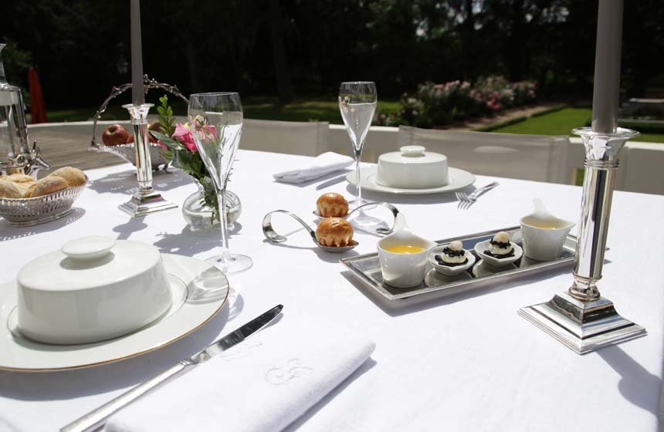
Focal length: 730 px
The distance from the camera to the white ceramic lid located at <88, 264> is 813 mm.
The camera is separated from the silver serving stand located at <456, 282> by 945 mm.
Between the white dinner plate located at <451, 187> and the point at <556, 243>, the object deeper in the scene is the white dinner plate located at <451, 187>.
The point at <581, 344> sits 808 mm from the camera.
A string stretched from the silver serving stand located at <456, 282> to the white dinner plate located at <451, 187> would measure 532 mm.
